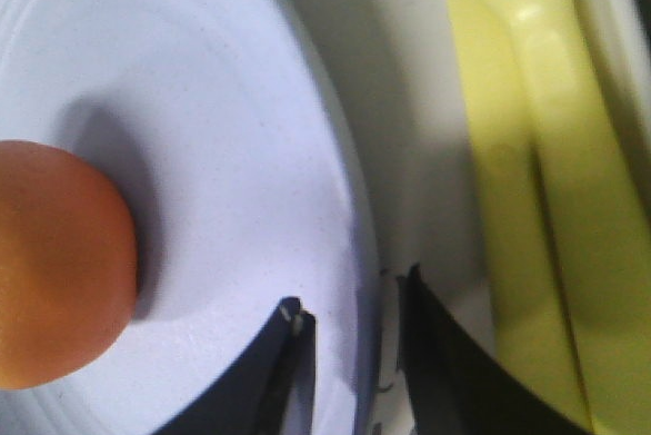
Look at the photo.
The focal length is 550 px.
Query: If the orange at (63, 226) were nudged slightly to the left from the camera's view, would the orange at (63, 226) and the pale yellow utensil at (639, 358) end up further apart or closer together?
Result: Further apart.
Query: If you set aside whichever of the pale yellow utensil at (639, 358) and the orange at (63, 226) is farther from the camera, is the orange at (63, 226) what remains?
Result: No.
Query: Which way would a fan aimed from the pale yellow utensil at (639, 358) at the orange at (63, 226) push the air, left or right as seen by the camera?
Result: Left.
